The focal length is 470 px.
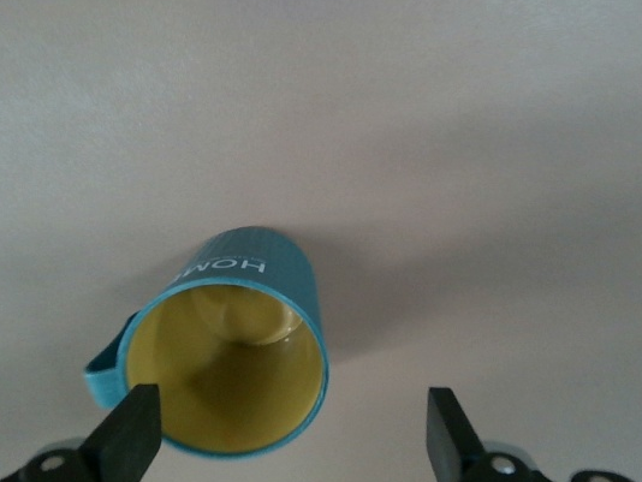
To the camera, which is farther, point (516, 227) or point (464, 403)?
point (464, 403)

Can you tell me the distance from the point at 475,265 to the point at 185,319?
0.561 feet

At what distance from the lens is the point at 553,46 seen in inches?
9.71

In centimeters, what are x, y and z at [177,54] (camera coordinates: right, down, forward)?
(-7.5, -9.8, 24.2)

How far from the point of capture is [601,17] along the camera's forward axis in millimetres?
244

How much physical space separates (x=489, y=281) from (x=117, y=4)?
25.7cm

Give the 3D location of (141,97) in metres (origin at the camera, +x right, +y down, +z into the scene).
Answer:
(-0.096, -0.076, 0.247)

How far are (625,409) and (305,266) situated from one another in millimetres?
241

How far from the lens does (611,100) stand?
0.255 meters

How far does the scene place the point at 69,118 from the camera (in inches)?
9.78

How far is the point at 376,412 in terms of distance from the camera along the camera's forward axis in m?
0.303

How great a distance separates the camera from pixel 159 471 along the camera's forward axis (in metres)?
0.308

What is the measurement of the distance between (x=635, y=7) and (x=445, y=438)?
0.254m

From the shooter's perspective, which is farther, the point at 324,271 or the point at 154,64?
the point at 324,271

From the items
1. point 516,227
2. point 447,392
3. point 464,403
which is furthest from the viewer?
point 464,403

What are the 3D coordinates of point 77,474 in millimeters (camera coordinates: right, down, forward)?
(-54, 52, 105)

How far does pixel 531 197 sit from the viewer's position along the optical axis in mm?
269

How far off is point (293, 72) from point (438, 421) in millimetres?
187

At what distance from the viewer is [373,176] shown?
0.860 feet

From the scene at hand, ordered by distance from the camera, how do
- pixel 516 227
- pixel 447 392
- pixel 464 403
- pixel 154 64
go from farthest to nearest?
pixel 464 403 → pixel 516 227 → pixel 154 64 → pixel 447 392

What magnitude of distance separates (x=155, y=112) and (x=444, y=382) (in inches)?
9.34

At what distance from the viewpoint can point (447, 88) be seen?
0.823ft
